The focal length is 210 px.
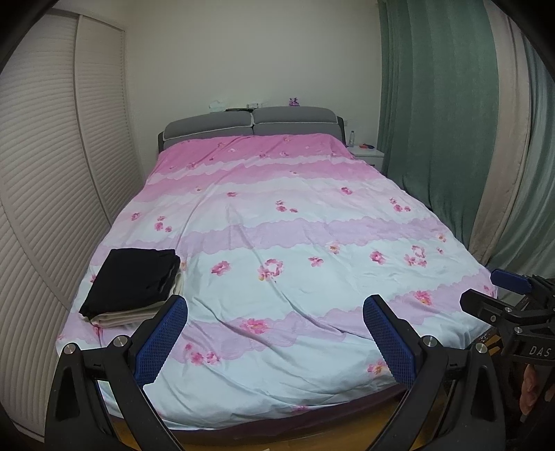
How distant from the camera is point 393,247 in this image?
0.74 meters

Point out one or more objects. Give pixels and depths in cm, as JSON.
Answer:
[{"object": "grey headboard", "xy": [249, 126], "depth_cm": 184.3}, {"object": "bed", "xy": [312, 374], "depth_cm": 39.3}, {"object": "black pants", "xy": [133, 279], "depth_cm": 52.3}, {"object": "floral duvet", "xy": [295, 226], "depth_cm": 81.4}, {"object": "folded cream garment", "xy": [138, 314], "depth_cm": 48.3}]

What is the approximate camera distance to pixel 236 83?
1.77 meters

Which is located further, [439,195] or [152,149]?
[152,149]

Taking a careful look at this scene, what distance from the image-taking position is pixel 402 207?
91.3 cm

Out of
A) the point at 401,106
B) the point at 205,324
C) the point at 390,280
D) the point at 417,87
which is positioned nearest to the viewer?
the point at 205,324

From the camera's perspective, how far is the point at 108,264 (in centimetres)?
57.2

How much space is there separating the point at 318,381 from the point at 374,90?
274.4 cm

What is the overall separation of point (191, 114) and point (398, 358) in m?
2.44

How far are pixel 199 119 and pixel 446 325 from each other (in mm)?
2298

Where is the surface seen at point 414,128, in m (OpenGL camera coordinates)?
(1.322, 0.999, -1.528)

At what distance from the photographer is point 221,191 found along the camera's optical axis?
1.04 m

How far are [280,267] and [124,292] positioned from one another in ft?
1.61

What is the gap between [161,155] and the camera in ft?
4.84

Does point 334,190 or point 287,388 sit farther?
point 334,190

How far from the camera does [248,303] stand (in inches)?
22.79

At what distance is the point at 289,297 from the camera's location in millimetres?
595

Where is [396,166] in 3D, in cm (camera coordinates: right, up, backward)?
(131.1, 72.9, -196.3)
